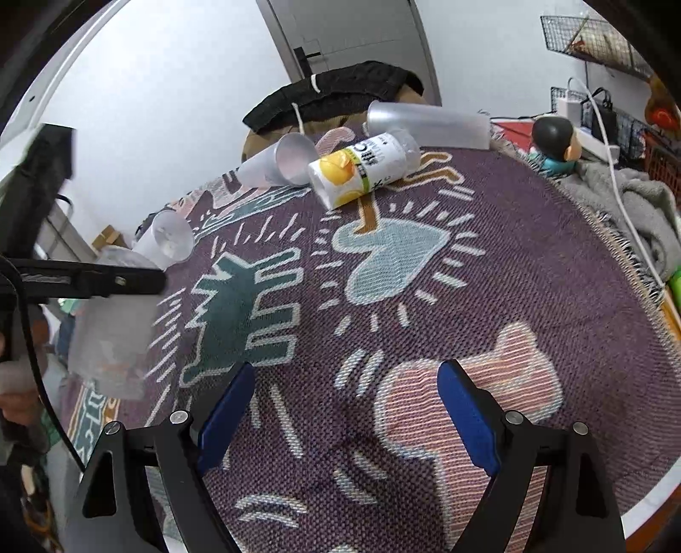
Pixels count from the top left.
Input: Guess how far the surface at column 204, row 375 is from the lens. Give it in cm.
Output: 19.7
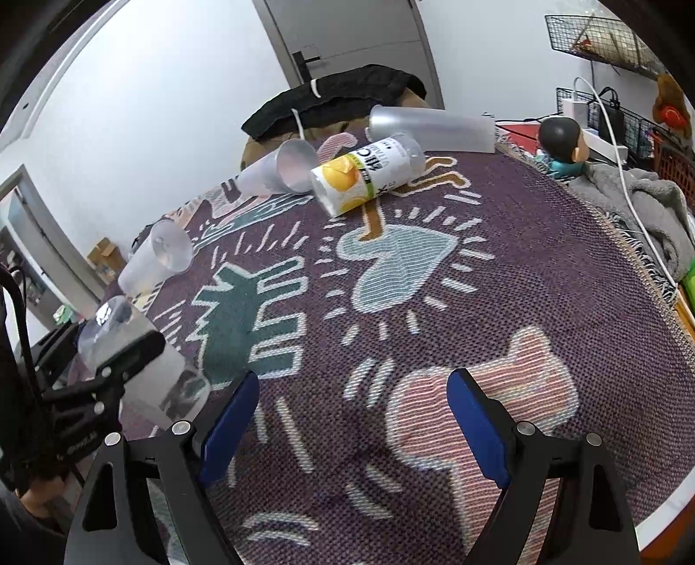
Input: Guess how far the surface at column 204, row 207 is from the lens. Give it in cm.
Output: 50.1
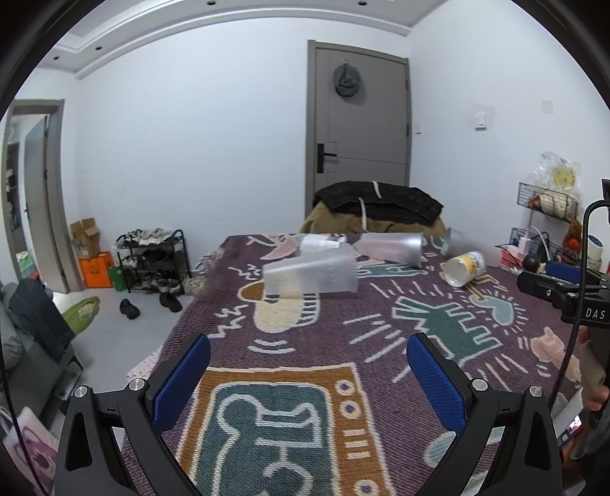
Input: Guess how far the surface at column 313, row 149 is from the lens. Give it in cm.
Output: 162.6
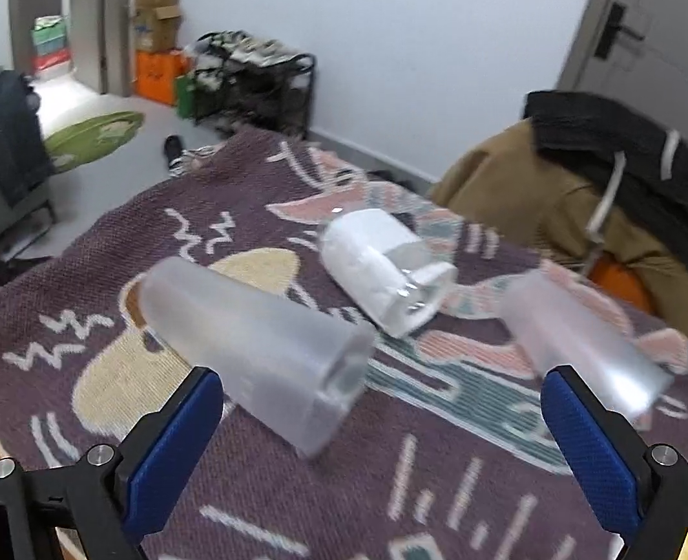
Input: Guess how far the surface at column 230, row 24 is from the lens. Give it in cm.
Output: 173.9
